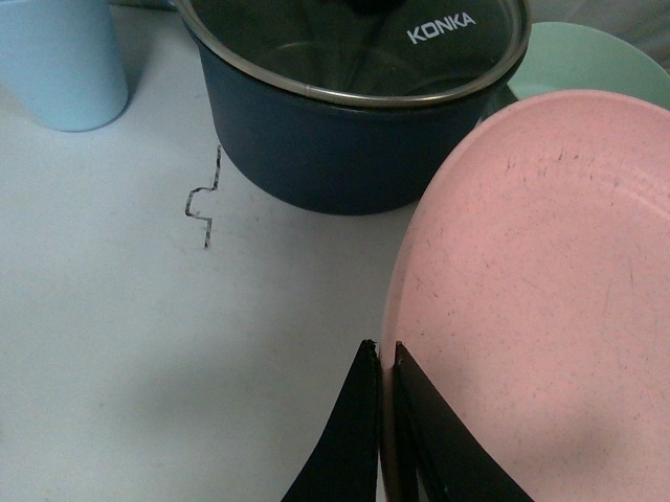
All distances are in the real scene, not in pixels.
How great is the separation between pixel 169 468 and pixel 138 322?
6.6 cm

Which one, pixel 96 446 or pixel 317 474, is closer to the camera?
pixel 317 474

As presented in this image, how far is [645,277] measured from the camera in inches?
6.24

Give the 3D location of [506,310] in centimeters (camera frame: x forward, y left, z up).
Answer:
(13.4, -5.5, -1.7)

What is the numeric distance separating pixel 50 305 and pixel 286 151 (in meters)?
0.132

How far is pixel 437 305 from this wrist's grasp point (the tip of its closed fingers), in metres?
0.033

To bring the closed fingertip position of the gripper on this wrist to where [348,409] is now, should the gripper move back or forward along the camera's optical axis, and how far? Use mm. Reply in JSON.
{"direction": "back", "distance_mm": 26}

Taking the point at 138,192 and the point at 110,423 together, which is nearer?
the point at 110,423

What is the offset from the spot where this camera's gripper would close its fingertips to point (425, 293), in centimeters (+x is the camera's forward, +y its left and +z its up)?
(2.4, -1.8, 1.0)

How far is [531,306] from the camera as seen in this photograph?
0.452ft

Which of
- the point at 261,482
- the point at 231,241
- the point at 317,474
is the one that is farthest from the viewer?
the point at 231,241

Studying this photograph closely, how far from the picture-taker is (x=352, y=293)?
8.51 inches

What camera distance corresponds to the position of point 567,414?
13.1cm

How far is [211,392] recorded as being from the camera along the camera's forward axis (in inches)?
7.20

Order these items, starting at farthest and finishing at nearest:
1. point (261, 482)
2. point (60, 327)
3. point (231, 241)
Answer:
point (231, 241), point (60, 327), point (261, 482)

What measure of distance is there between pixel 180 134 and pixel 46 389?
0.158m

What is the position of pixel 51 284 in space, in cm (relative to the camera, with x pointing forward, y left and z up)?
(19.9, 13.6, -1.3)

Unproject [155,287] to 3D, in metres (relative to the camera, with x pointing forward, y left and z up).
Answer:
(0.205, 0.088, -0.015)

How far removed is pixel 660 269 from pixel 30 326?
26.8cm

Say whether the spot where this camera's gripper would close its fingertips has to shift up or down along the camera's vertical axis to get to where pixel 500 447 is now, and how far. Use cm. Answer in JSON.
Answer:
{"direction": "down", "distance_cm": 3.4}

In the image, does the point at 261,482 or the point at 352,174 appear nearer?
the point at 261,482

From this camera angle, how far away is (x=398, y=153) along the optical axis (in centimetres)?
18.9

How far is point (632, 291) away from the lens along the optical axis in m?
0.154

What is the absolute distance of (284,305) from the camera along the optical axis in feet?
0.682

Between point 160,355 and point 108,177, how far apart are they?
0.369ft

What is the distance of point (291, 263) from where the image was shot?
221 millimetres

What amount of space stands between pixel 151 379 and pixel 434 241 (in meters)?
0.137
